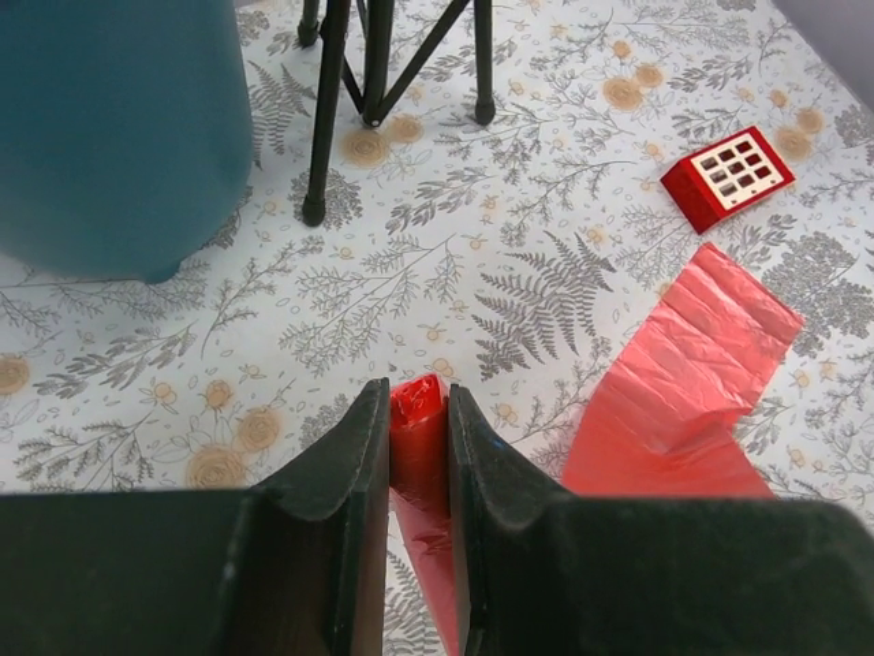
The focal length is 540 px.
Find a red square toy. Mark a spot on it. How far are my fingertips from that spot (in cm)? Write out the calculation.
Where the fingertips would meet: at (421, 398), depth ≈ 14.9 cm
Red square toy: at (727, 174), depth ≈ 46.8 cm
Forward = object depth - fingertip depth = 46.8 - 14.9 = 31.9 cm
Right of the fingertips ≈ 26.7 cm
Down from the fingertips ≈ -15.8 cm
Distance = √(forward² + right² + down²) = √(31.9² + 26.7² + (-15.8)²) = 44.5 cm
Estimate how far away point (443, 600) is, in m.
0.145
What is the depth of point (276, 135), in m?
0.452
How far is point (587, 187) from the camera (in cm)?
48.2
